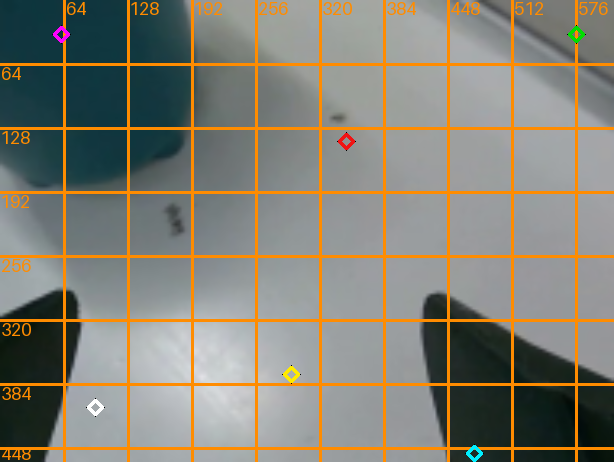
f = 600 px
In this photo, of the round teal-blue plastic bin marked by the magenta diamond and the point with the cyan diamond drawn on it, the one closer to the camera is the point with the cyan diamond drawn on it.
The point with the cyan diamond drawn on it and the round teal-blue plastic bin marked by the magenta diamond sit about 32.0 cm from each other.
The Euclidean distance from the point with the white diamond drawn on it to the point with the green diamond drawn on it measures 50.9 cm.
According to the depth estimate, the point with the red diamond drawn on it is 51.9 cm from the camera.
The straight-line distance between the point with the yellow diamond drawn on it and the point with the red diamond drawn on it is 20.4 cm.
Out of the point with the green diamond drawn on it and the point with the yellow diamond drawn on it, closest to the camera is the point with the yellow diamond drawn on it.
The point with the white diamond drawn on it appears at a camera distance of 43.3 cm.
